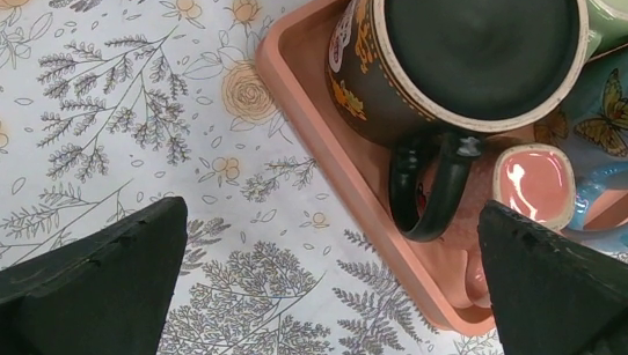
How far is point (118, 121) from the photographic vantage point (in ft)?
1.024

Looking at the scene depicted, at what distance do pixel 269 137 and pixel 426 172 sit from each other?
0.341ft

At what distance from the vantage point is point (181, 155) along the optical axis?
0.316 m

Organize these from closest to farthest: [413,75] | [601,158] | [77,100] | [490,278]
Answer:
[490,278] < [413,75] < [601,158] < [77,100]

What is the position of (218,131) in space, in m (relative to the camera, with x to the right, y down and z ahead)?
(-0.061, -0.030, 0.319)

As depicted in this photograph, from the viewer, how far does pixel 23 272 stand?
0.092 meters

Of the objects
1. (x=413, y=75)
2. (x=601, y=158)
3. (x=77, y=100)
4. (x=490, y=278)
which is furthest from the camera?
(x=77, y=100)

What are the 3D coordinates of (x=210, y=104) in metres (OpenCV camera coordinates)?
(-0.066, -0.047, 0.319)

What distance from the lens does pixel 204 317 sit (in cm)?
31.4

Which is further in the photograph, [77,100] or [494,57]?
[77,100]

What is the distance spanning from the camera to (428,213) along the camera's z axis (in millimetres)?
244

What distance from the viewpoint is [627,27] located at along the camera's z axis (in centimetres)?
24.6

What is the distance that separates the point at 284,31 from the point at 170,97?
0.085m

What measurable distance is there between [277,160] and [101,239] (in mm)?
217

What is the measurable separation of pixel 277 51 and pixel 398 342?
0.659 ft

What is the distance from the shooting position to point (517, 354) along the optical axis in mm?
117

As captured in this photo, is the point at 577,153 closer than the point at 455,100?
No

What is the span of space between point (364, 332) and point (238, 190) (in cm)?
12.3

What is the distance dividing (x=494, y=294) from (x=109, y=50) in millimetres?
276

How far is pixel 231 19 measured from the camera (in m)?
0.323

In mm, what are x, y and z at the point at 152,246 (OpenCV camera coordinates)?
(-40, 17, 125)

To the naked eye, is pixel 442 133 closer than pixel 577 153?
Yes

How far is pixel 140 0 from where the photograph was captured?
31.6cm
